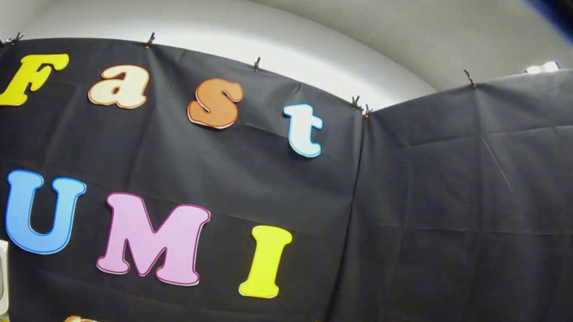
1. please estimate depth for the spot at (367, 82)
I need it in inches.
Around 67.0 inches.
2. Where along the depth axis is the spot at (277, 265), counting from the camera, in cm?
Around 88.0 centimeters.
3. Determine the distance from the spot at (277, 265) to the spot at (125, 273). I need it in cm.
Around 54.4 centimeters.
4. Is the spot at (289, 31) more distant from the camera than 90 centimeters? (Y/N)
Y.
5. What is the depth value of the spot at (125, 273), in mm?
Around 643 millimeters.
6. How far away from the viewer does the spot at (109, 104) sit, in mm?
Around 802 millimeters.
